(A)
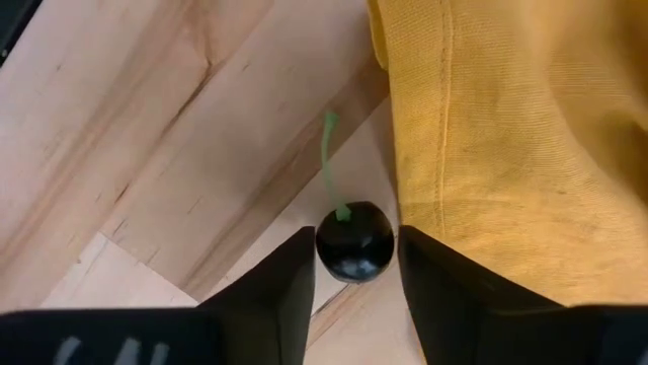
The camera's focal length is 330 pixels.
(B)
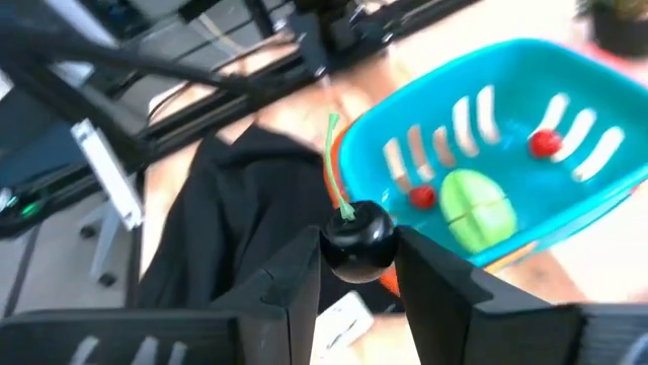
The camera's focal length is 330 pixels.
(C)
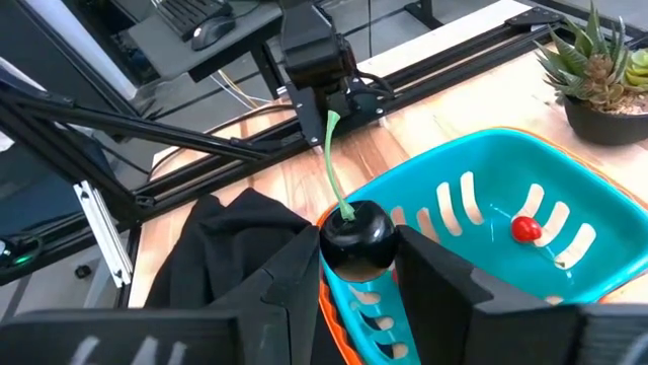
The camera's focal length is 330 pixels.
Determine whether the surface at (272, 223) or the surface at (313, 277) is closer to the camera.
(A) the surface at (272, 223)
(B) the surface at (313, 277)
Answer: (B) the surface at (313, 277)
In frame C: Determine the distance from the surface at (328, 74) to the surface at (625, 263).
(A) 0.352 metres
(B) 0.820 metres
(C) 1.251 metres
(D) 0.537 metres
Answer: (A) 0.352 metres
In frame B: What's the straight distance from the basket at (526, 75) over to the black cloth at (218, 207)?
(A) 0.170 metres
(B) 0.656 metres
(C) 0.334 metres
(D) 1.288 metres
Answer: (C) 0.334 metres
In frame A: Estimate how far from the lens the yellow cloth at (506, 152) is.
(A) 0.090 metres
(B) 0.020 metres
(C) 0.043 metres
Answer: (A) 0.090 metres
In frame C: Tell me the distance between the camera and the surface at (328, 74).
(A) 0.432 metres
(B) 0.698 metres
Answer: (A) 0.432 metres
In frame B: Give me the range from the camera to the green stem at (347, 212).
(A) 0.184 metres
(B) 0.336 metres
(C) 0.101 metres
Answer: (C) 0.101 metres
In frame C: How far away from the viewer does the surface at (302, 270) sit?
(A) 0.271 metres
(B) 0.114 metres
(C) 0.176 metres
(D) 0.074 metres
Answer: (D) 0.074 metres
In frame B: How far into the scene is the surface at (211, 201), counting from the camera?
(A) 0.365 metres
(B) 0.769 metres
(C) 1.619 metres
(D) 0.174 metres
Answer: (A) 0.365 metres
